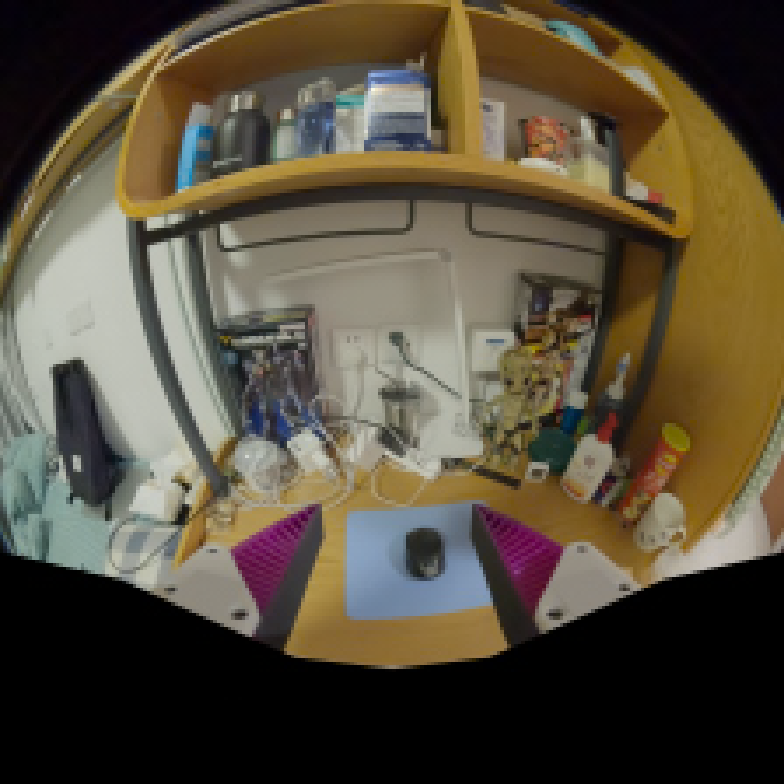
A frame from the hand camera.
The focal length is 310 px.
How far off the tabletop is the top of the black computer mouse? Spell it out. Six centimetres
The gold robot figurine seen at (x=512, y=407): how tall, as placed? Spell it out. Twenty-three centimetres
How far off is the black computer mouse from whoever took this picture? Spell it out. Forty-one centimetres
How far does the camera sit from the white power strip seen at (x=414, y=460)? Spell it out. Fifty-nine centimetres
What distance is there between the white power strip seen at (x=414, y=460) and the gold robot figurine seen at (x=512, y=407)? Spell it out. Twenty-three centimetres
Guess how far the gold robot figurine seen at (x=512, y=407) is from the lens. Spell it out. Sixty centimetres
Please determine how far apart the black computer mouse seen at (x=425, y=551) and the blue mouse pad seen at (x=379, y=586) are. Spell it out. Ten centimetres
